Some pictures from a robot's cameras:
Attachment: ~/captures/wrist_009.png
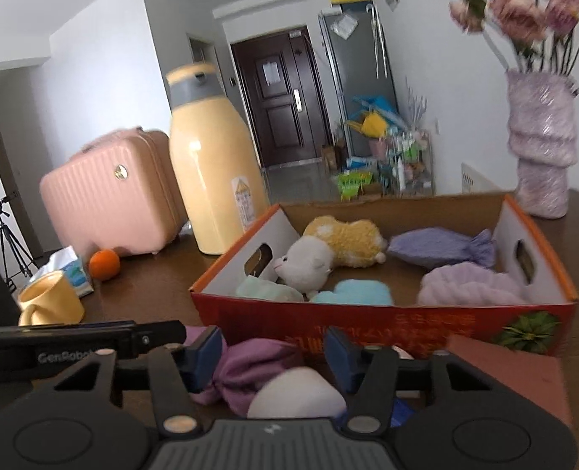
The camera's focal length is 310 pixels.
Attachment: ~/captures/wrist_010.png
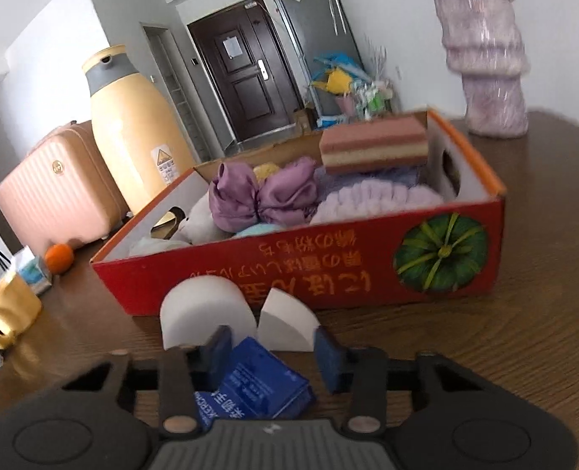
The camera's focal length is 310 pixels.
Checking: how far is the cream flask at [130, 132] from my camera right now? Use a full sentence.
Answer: The depth of the cream flask at [130, 132] is 0.40 m.
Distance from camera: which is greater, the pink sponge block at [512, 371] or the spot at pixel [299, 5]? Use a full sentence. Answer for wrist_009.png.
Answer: Of the pair the pink sponge block at [512, 371] and the spot at pixel [299, 5], the one farther out is the spot at pixel [299, 5].
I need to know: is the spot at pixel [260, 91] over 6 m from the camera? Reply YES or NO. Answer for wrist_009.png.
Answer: NO.
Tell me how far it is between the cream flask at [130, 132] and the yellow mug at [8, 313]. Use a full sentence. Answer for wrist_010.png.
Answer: The yellow mug at [8, 313] lies at a distance from the cream flask at [130, 132] of about 0.34 m.
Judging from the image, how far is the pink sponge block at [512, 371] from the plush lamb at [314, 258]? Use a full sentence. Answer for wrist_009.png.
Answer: The plush lamb at [314, 258] lies at a distance from the pink sponge block at [512, 371] of about 0.23 m.
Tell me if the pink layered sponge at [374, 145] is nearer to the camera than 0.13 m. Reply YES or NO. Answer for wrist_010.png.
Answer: NO.
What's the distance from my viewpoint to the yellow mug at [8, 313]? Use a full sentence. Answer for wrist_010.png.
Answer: Relative to the camera, the yellow mug at [8, 313] sits at a depth of 0.32 m.
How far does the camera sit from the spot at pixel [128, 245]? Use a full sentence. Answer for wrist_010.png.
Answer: Relative to the camera, the spot at pixel [128, 245] sits at a depth of 0.28 m.
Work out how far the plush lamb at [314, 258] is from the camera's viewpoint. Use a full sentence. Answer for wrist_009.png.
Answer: The range from the camera to the plush lamb at [314, 258] is 0.33 m.
